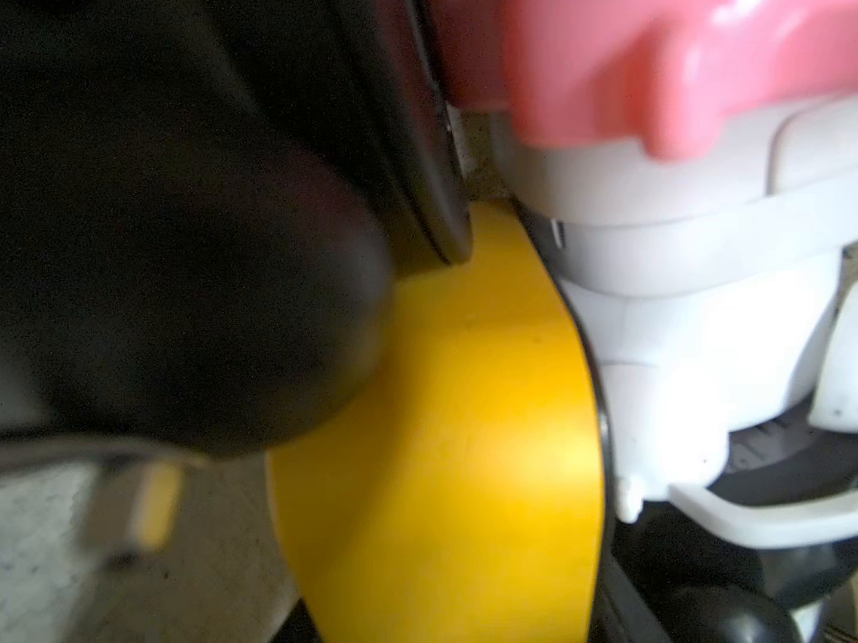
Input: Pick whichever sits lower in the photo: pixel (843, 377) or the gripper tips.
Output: The gripper tips.
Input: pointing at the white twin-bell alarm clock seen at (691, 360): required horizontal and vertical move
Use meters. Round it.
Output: Right 0.05 metres, up 0.04 metres.
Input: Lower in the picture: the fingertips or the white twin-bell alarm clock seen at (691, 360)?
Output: The fingertips.
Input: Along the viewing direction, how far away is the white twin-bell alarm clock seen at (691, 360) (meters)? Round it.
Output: 0.08 metres.
